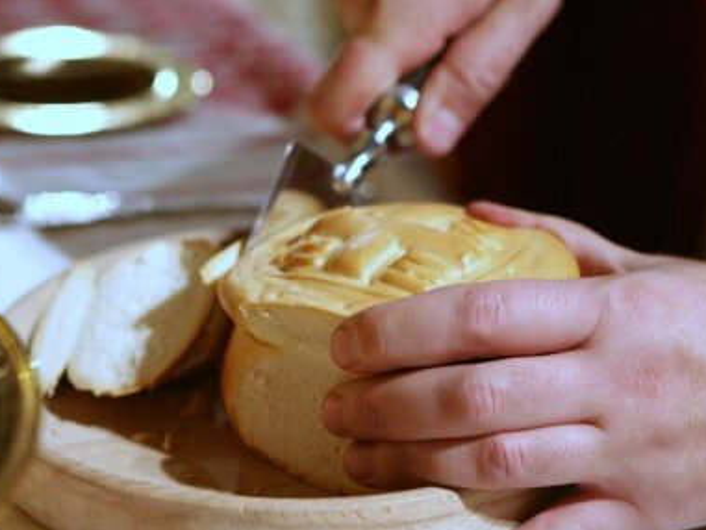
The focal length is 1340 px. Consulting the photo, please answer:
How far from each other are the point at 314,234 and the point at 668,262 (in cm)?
20

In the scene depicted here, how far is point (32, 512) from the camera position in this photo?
68 centimetres

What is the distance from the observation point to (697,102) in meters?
1.41

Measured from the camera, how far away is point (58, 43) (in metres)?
1.41

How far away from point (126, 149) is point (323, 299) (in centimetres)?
61

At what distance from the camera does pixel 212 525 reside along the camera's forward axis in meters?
0.62

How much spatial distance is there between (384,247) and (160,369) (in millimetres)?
155

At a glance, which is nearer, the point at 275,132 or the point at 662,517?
the point at 662,517

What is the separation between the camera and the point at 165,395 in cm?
80

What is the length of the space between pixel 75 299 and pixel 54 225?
0.28 metres

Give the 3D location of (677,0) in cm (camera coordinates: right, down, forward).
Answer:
(34, -28, 143)

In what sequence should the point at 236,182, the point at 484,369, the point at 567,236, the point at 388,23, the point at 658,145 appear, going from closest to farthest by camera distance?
the point at 484,369 < the point at 567,236 < the point at 388,23 < the point at 236,182 < the point at 658,145

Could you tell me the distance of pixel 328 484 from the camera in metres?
0.71

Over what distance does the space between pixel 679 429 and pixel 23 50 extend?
94 centimetres

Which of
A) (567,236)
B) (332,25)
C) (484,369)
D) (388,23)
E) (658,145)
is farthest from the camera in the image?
(332,25)

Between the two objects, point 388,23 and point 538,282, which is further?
point 388,23

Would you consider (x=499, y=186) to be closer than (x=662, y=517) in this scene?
No

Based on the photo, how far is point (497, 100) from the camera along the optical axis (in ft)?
5.32

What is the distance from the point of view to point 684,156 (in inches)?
56.9

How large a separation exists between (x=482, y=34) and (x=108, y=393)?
445 millimetres

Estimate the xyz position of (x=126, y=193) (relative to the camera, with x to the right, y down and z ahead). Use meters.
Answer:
(-0.20, -0.06, 1.17)

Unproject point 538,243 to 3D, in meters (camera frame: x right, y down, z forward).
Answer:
(0.11, -0.01, 0.76)

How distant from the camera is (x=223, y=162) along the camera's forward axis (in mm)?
1248
